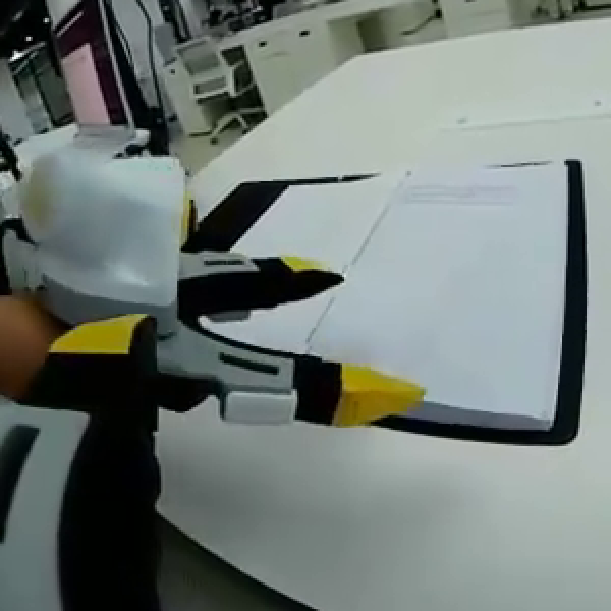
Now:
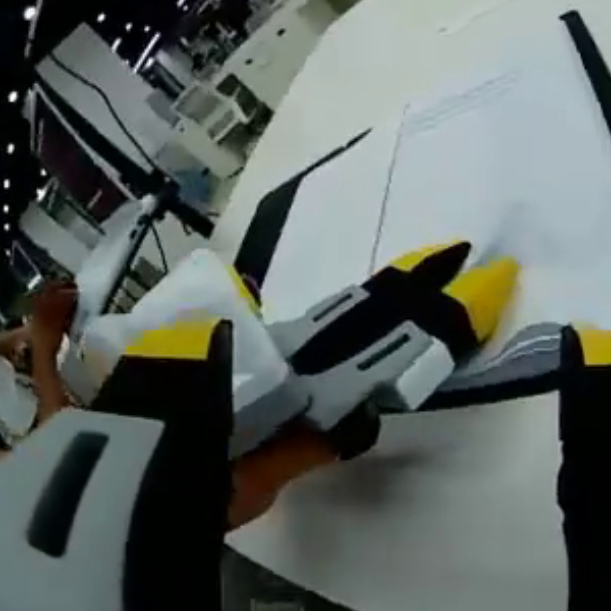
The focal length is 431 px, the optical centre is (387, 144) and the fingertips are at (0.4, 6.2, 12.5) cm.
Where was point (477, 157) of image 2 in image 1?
[453, 249]
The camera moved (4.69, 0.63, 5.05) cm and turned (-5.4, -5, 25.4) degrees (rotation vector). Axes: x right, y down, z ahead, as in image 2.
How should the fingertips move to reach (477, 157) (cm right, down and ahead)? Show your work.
Match in image 1: (453, 249)
Lens distortion: small
Without the rotation = (453, 249) rotated by (5.4, 5, -25.4) degrees = (520, 163)
Disparity in x = 520 - 477 = 43 px
Pixels from centre = 520 - 387 = 133 px
Depth = (focal length * move right - pixels from centre * move ahead) / disparity = (431 * 4.69 - 133 * 5.05) / 43 = (2021.39 - 671.65) / 43 = 1349.74 / 43 = 31.4 cm
Right of the camera = (x - centre x) * depth / focal length = (477 - 387) * 31.4 / 431 = 6.6 cm
Down from the camera = (y - centre y) * depth / focal length = (157 - 144) * 31.4 / 431 = 0.9 cm
From the fingertips = (right, down, depth) - fingertips = (6.6, 0.9, 31.4) - (0.4, 6.2, 12.5) = (6.2, -5.3, 18.9) cm
Between the fingers? no
